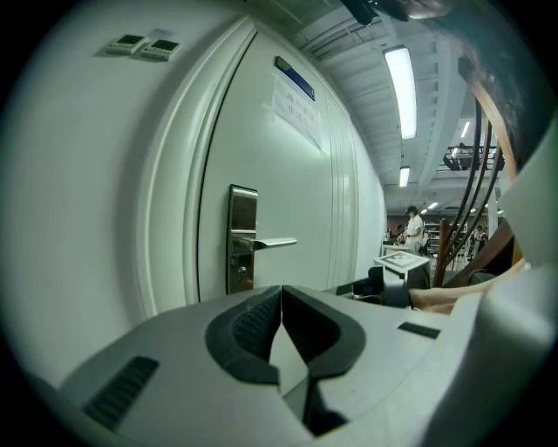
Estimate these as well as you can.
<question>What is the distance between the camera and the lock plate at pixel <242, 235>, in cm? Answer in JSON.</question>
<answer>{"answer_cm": 29.0}</answer>
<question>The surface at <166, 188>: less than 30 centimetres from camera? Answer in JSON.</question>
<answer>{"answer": true}</answer>
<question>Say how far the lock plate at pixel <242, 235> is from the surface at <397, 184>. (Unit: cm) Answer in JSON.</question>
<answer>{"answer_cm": 472.6}</answer>
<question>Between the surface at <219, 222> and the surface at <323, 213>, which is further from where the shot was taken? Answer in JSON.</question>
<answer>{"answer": "surface at <323, 213>"}</answer>
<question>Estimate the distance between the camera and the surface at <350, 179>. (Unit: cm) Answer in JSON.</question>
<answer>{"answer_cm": 83.8}</answer>
